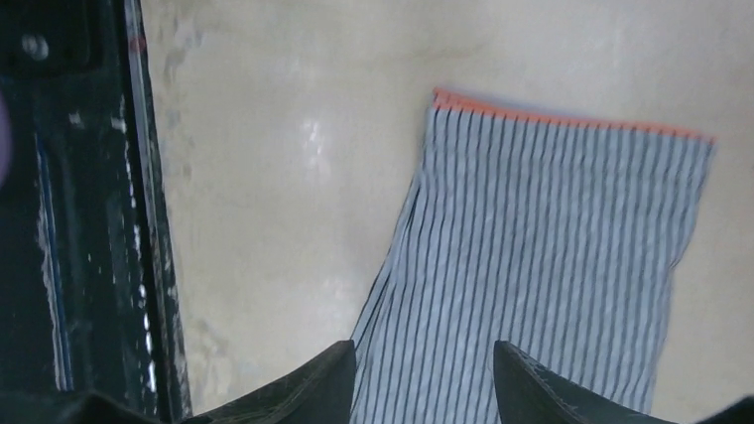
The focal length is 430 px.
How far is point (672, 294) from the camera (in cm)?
24.7
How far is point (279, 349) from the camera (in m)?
0.276
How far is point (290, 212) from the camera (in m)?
0.273
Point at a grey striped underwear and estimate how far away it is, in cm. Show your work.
Position in the image: (548, 219)
Opposite edges: (382, 268), (663, 337)
Apparent span = sqrt((663 - 382)**2 + (337 - 268)**2) = 289 px
Real span ~ 17.1 cm
Depth = focal length * real span / apparent span = 430 * 17.1 / 289 = 25.4 cm
